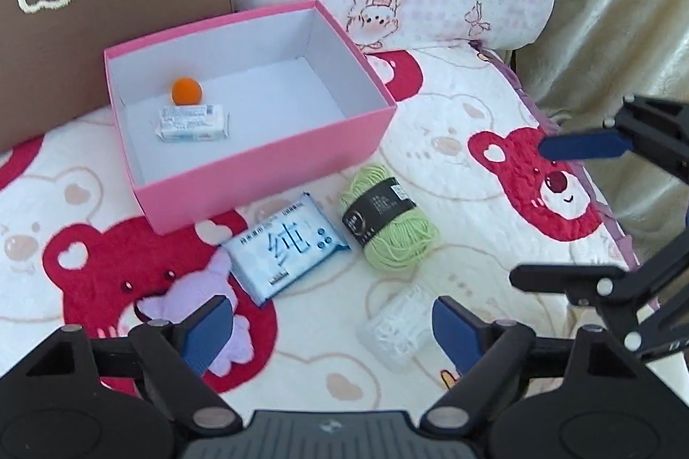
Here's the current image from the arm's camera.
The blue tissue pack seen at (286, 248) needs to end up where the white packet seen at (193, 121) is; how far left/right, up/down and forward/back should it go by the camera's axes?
left: 12.1 centimetres / up: 15.0 centimetres / forward: 3.8 centimetres

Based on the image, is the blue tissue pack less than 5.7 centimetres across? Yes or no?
no

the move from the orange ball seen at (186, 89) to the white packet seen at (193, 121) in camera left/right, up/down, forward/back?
right: 1.3 centimetres / down: 4.4 centimetres / back: 0.4 centimetres

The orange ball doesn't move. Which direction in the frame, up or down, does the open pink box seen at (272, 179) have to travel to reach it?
up

